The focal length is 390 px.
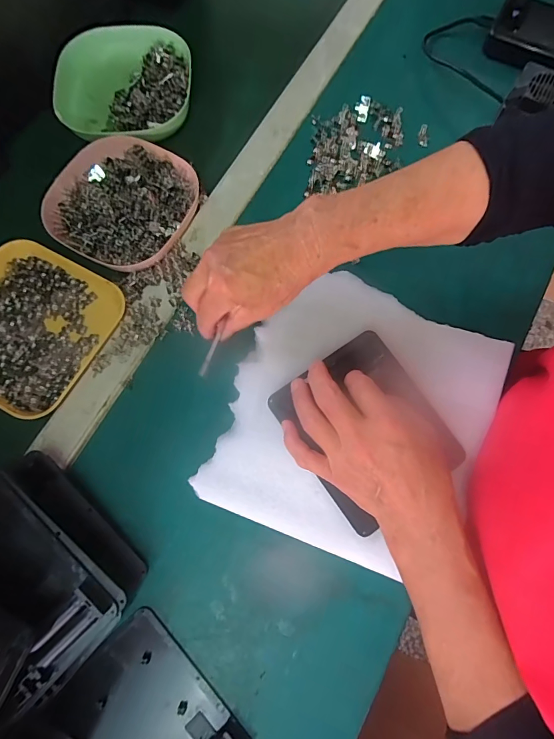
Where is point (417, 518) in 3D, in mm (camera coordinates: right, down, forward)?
(97, 103, 260)

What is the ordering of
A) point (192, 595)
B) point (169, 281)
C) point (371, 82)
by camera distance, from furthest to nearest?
point (371, 82) > point (169, 281) > point (192, 595)

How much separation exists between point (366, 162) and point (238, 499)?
1.183 ft

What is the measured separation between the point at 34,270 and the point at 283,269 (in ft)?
0.871

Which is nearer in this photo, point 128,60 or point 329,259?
point 329,259

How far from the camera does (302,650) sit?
0.288m

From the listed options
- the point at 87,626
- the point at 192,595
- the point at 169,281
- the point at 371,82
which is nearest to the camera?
the point at 87,626

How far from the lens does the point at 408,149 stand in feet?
1.406

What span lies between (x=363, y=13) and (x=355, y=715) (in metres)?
0.710

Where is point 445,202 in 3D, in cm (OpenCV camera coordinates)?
(11.7, -11.3, 27.5)

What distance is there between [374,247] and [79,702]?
1.282 ft

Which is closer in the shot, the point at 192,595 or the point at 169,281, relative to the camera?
the point at 192,595

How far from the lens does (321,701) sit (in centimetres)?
27.5

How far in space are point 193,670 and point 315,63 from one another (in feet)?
2.014

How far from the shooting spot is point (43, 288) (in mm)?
396

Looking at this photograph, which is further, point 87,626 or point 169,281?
point 169,281

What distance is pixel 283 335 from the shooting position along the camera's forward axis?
352 mm

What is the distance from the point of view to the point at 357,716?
0.883 ft

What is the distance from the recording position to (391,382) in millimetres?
331

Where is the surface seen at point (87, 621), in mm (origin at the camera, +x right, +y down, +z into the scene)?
(-123, 165, 251)

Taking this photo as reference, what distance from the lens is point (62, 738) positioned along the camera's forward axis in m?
0.263

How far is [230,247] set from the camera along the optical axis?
0.301 metres

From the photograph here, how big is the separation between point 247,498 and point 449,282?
27.6 cm
